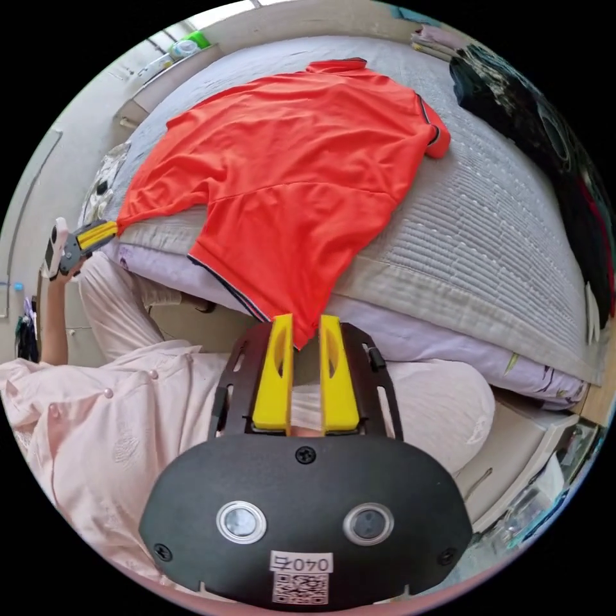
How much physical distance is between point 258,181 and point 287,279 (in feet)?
0.459

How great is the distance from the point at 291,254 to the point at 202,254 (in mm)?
118

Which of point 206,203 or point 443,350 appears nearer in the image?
point 443,350

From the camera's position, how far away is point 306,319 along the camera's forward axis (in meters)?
0.188

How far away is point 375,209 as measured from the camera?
6.49 inches

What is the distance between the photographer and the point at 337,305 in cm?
19.7

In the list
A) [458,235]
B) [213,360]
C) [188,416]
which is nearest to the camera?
[458,235]

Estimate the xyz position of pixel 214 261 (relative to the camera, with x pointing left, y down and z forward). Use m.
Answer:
(0.118, -0.067, 0.201)

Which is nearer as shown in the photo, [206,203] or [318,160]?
[318,160]

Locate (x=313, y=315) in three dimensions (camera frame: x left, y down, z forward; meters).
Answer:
(-0.004, 0.000, 0.186)

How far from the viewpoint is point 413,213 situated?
171mm

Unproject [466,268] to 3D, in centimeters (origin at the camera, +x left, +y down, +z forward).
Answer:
(-18.4, -5.5, 16.0)

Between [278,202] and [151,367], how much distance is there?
0.362 m

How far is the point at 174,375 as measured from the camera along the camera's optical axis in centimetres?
26.7

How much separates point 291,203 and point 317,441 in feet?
0.696

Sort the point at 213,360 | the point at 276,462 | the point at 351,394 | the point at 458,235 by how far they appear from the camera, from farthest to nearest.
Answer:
the point at 213,360, the point at 458,235, the point at 351,394, the point at 276,462

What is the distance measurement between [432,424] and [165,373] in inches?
15.71

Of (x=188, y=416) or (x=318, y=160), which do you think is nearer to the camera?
(x=318, y=160)

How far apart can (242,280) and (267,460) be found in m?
0.191

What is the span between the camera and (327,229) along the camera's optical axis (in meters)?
0.177

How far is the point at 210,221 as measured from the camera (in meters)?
0.197

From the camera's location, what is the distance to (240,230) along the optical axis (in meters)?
0.197

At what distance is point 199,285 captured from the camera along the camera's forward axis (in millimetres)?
237
